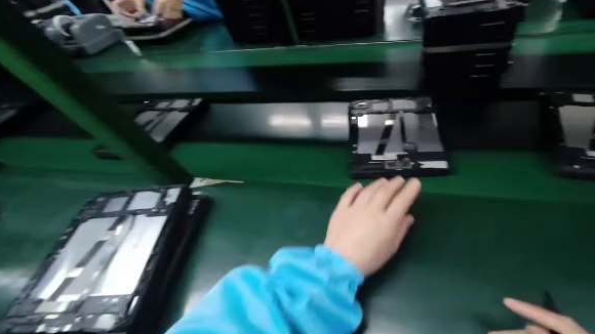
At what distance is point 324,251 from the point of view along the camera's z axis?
0.335 metres

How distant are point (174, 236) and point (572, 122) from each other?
2.097ft

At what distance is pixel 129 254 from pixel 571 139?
0.654m

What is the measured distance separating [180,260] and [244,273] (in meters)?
0.162

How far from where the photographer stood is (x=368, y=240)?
0.325m

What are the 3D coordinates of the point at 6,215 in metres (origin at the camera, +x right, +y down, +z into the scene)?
(-0.528, 0.117, 0.643)

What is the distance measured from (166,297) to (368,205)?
292mm

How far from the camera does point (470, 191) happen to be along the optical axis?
431 mm

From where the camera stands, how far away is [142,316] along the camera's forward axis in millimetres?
381

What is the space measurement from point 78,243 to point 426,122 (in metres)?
0.578

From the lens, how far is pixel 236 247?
0.472 metres

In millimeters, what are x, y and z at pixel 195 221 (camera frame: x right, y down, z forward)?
(-148, 106, 498)

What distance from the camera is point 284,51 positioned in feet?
3.436

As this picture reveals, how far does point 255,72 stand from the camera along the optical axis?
1318 millimetres

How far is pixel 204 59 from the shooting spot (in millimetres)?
1294

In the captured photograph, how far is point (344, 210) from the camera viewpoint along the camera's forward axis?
36.8 centimetres

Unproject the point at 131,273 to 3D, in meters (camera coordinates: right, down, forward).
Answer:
(-0.193, 0.166, 0.403)
